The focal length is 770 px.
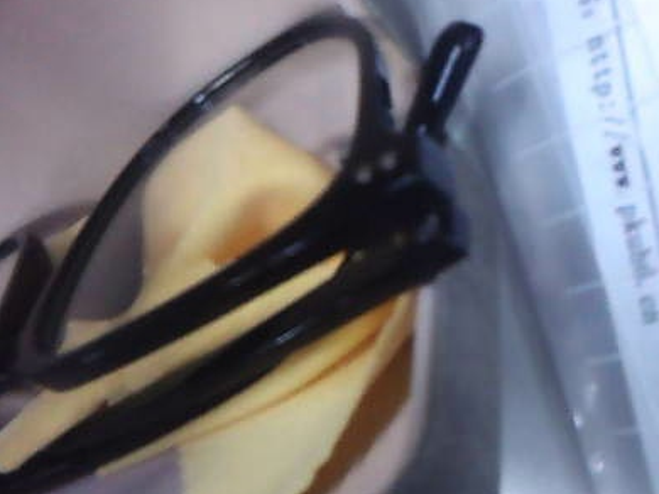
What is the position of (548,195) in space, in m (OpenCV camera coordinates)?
(0.030, -0.007, 0.106)

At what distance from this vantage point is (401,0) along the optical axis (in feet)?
0.375

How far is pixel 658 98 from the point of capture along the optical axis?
96 millimetres

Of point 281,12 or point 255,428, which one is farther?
point 281,12

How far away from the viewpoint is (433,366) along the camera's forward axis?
7.4 centimetres

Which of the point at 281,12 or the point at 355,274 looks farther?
the point at 281,12

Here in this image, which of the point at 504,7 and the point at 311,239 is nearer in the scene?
the point at 311,239

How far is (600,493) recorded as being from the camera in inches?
4.25

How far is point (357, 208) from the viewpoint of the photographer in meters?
0.082

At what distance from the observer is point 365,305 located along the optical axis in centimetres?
8.3

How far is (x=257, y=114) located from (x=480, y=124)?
33 mm

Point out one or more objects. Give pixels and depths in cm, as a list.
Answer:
- yellow cloth (232, 318): 9.6 cm

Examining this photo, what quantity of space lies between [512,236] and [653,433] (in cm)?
3.3

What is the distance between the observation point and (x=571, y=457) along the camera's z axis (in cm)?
11.0

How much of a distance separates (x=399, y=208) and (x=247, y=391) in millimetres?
31

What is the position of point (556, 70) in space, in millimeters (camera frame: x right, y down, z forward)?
(31, -24, 104)

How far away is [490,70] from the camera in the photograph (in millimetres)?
109
